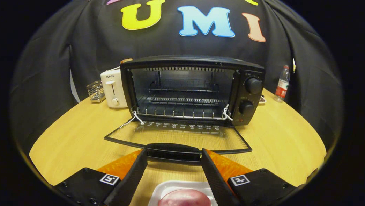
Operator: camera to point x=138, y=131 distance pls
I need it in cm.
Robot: It's 26.1 centimetres away.
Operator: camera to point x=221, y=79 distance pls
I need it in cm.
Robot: It's 33.2 centimetres away.
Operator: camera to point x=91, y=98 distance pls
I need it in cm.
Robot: It's 42.3 centimetres away.
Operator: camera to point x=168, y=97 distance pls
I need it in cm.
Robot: It's 37.4 centimetres away.
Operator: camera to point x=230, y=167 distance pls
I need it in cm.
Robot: It's 8.9 centimetres away.
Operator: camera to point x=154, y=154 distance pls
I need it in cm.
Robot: It's 14.0 centimetres away.
